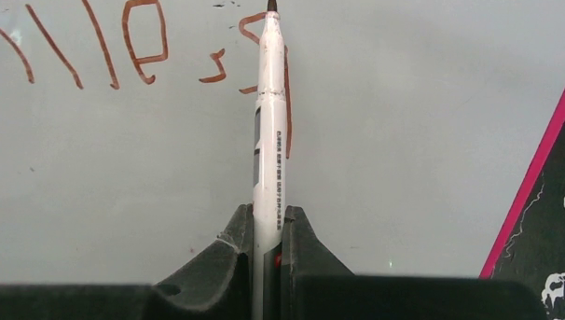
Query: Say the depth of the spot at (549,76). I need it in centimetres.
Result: Looks like 16.9 centimetres.
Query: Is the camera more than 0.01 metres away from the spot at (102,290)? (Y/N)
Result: Y
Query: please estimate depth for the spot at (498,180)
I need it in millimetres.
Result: About 206 millimetres.
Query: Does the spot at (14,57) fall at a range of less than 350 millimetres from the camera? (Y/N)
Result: Y
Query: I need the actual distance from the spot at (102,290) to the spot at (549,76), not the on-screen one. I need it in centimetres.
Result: It's about 19.3 centimetres.
